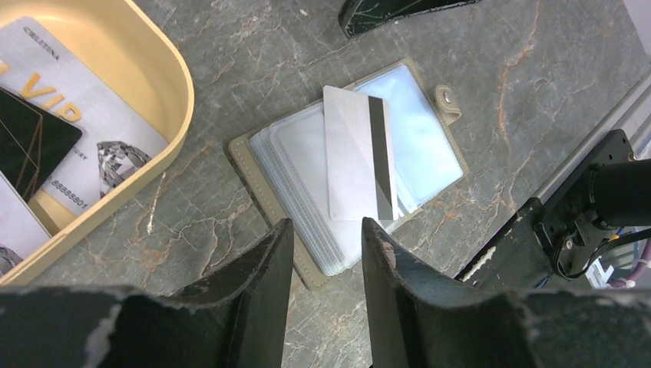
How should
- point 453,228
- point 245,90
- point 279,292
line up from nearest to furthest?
1. point 279,292
2. point 245,90
3. point 453,228

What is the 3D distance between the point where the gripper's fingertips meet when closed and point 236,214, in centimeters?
6.7

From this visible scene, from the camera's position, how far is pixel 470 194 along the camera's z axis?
274mm

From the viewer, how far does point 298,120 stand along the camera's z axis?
19.7cm

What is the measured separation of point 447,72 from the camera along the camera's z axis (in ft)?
0.917

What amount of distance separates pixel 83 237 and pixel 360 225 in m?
0.145

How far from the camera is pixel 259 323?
7.4cm

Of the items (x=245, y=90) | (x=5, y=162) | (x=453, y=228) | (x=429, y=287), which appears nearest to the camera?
(x=429, y=287)

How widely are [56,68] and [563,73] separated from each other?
0.436 meters

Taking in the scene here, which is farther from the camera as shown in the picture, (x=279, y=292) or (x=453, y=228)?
(x=453, y=228)

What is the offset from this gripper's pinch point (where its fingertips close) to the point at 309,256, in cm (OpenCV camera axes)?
(-1.1, 2.5, 5.4)

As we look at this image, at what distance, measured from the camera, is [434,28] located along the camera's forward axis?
0.279 metres

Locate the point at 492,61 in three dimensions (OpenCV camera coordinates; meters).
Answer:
(0.150, -0.115, 0.307)

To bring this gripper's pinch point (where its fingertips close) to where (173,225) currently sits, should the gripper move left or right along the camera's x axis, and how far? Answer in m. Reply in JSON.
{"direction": "left", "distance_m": 0.082}

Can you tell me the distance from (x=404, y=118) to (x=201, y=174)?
0.140m

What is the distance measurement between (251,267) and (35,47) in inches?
6.26

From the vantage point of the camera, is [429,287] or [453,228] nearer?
[429,287]

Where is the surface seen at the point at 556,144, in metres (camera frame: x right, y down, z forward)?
(0.229, -0.041, 0.335)

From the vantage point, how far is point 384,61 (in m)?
0.251

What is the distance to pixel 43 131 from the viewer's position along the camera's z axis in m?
0.147

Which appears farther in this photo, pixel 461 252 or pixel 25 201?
pixel 461 252

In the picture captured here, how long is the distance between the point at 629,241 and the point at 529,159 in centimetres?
16.0

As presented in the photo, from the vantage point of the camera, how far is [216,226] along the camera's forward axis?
0.609 feet

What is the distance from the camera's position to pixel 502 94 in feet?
1.007

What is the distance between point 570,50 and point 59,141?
1.537ft

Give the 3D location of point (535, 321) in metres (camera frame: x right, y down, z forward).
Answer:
(0.019, 0.013, 0.031)

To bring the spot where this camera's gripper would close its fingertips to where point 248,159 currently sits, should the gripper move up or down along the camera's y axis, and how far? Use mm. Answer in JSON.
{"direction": "up", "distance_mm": 33}
